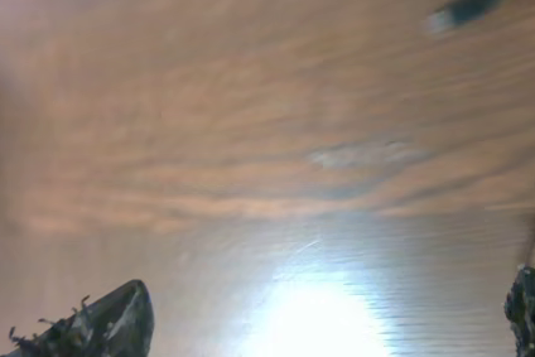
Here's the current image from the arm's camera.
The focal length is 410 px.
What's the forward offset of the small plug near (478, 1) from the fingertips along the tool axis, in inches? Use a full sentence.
Along the tool axis, the small plug near (478, 1) sits beyond the tool tip by 8.9in.
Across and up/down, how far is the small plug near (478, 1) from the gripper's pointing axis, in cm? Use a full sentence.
To center the small plug near (478, 1) on the tool axis, the gripper moves 10.7cm to the right and 5.7cm up.
